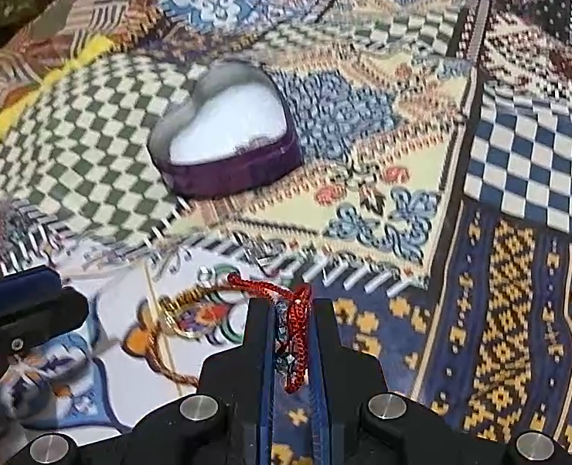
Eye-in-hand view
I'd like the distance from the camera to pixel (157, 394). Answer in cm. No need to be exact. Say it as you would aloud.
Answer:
eighteen centimetres
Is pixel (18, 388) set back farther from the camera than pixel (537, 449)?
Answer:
yes
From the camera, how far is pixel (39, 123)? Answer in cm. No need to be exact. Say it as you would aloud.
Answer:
thirty-eight centimetres
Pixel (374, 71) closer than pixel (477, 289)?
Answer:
no
